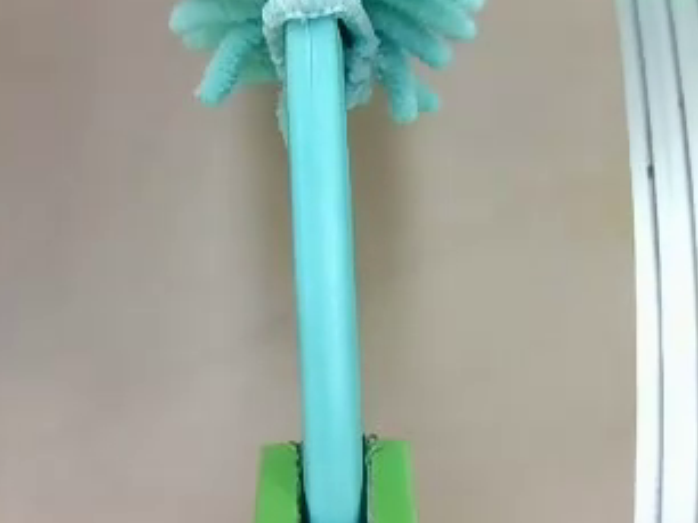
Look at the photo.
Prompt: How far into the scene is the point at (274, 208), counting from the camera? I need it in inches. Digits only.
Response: 15.4

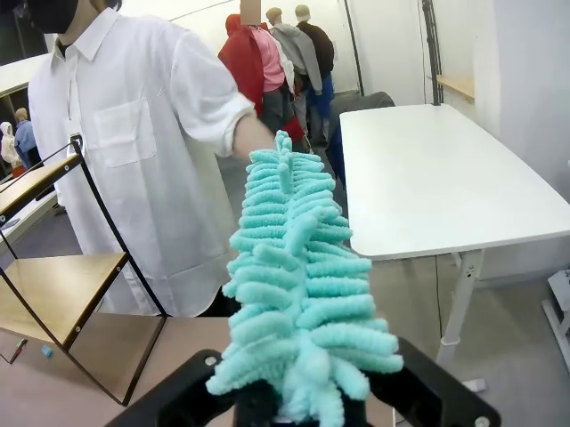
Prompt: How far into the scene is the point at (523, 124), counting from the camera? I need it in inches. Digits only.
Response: 41.8

